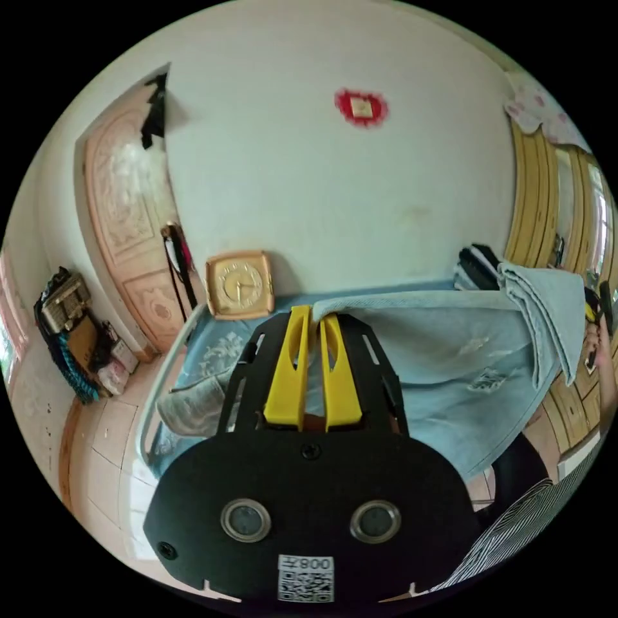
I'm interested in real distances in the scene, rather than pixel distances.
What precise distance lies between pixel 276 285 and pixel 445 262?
1436 mm

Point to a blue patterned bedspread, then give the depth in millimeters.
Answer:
[212,351], 924 millimeters

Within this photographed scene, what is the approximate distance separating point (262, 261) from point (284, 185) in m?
0.48

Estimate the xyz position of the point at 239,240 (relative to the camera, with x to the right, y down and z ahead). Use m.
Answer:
(-0.465, -0.477, 1.049)

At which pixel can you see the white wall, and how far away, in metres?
(309, 193), 0.929 metres

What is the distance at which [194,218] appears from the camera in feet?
3.04

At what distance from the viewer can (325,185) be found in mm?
910

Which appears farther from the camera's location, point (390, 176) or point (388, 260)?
point (388, 260)

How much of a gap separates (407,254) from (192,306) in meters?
1.67

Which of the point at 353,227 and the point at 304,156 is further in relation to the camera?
the point at 353,227

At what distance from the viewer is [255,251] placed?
104.8cm

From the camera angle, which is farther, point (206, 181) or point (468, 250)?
point (468, 250)

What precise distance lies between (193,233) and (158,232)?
38.6cm

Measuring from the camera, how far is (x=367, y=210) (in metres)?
1.01

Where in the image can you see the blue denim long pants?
[450,360]

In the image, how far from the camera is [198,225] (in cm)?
95.6

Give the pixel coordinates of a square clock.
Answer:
(240, 285)

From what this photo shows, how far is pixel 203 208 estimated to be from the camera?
89.9cm

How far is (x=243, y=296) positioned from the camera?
113.6cm

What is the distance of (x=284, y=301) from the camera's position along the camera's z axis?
49.24 inches

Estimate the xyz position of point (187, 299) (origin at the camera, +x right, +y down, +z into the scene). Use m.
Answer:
(-1.004, -0.124, 1.253)
